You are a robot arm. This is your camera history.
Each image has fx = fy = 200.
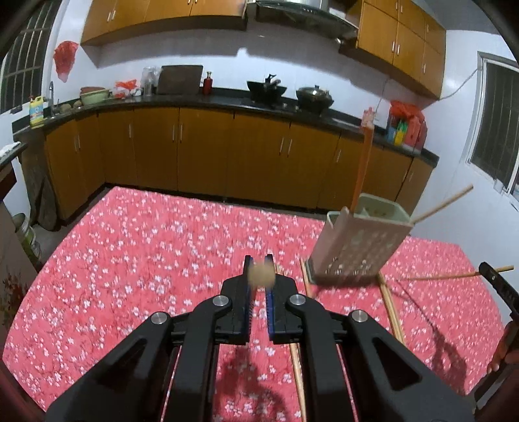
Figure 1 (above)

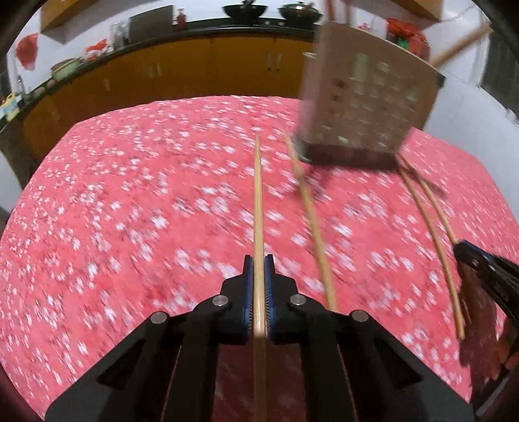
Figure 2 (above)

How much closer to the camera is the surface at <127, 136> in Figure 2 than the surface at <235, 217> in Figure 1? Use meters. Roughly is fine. 0.2 meters
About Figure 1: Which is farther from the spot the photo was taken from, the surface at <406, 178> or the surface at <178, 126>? The surface at <406, 178>
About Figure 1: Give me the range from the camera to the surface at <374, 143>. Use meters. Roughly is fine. Approximately 1.3 meters
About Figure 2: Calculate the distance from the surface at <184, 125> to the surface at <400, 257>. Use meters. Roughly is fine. Approximately 0.3 meters
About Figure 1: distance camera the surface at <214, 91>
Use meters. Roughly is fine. Approximately 1.6 meters
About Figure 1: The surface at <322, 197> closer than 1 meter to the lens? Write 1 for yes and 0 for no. 0
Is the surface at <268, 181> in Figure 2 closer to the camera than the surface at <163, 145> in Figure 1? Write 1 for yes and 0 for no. 1
